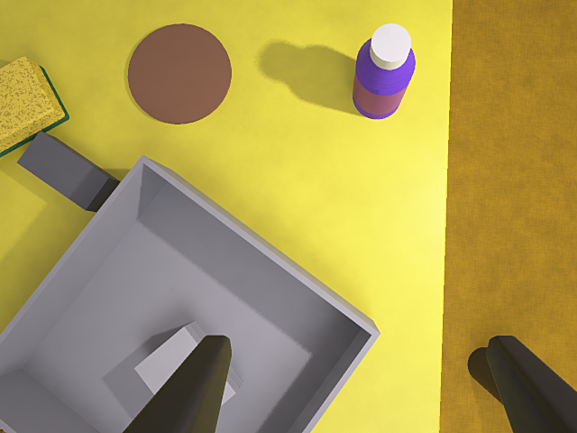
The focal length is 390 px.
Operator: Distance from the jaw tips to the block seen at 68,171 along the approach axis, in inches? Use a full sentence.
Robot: Moving straight along its axis, the tool tip reaches the level of the block seen at 68,171 after 10.1 inches.
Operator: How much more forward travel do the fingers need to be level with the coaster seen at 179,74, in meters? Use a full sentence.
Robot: Along where the gripper points, the separation between its tips and the coaster seen at 179,74 is 0.326 meters.
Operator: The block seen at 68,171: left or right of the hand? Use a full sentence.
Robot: In the photo, the block seen at 68,171 is found to the left of the gripper.
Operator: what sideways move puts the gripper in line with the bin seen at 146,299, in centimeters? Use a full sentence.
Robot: The lateral move that lines the hand up with the bin seen at 146,299 is 18.4 centimeters to the left.
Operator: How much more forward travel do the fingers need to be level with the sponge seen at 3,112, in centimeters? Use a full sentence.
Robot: Measured along the approach axis, the fingertips are short of the sponge seen at 3,112 by 28.4 centimeters.
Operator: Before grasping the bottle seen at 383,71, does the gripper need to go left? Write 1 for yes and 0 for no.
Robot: 0
